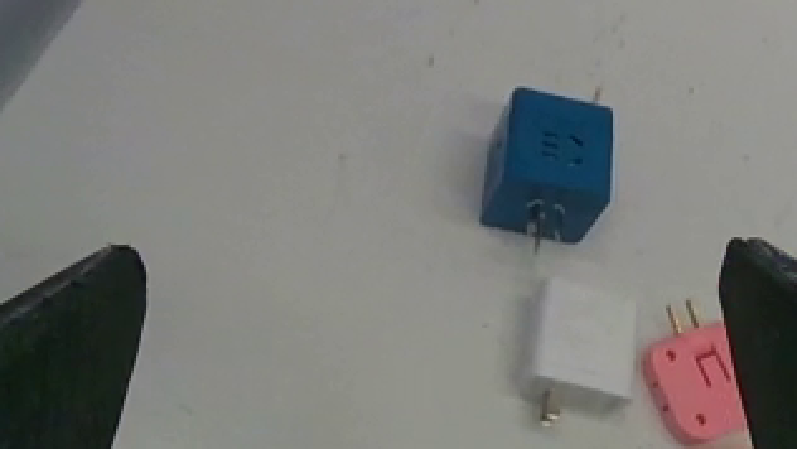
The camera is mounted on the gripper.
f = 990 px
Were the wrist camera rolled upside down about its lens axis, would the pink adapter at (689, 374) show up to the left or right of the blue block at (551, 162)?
left
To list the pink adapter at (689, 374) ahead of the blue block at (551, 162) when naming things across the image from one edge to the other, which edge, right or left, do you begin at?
right
